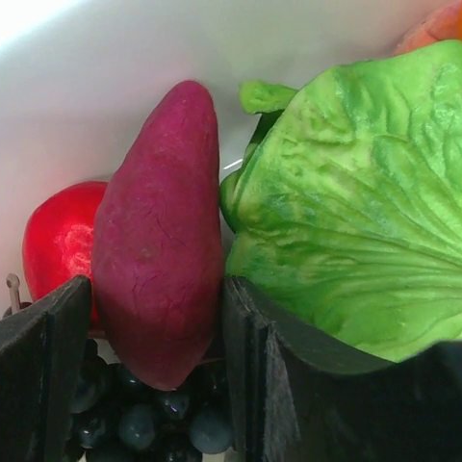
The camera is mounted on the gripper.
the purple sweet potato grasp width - 0.04 meters.
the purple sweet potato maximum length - 0.10 meters.
